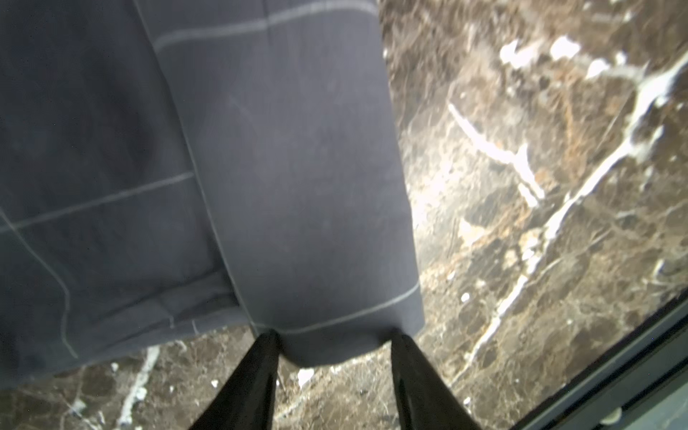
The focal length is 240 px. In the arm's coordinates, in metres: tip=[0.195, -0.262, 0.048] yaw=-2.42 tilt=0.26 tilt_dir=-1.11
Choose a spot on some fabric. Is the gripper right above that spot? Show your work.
Fabric: pixel (204, 202)
Where the gripper would land: (335, 294)
Gap right in the image ≈ -0.053 m
Gap up in the image ≈ 0.052 m
Image right, in the arm's axes = (cos(yaw), sin(yaw)) = (cos(-2.42), sin(-2.42)) = (-0.751, -0.661)
Image up, in the arm's axes = (-sin(yaw), cos(yaw)) = (0.661, -0.751)
Move = gap right × image right + gap up × image up = -0.053 × (-0.751, -0.661) + 0.052 × (0.661, -0.751) = (0.074, -0.004) m
Goal = tip + move = (0.195, -0.262) + (0.074, -0.004) = (0.269, -0.266) m
Length of the move = √(0.074² + (-0.004)²) = 0.074 m
Lined up (within 0.02 m)? 0.074 ≥ 0.02, so no
